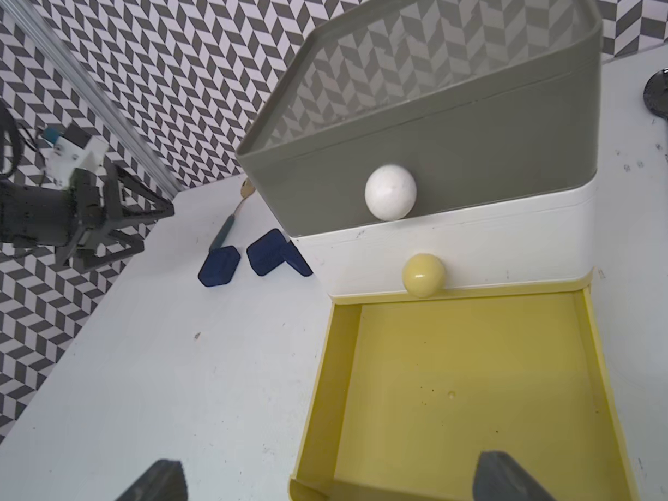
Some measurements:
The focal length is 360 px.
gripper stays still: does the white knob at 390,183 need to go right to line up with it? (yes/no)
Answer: no
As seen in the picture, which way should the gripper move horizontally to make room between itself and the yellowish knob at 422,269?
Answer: left
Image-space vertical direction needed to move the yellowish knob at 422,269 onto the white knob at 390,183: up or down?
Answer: up
